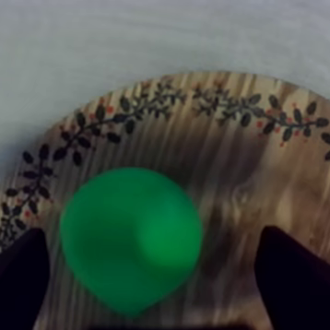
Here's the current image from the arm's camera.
**From this photo, how wide is the pear seen at (x=130, y=237)?**
6.8 centimetres

**What is the depth value of the pear seen at (x=130, y=237)?**
16.0 centimetres

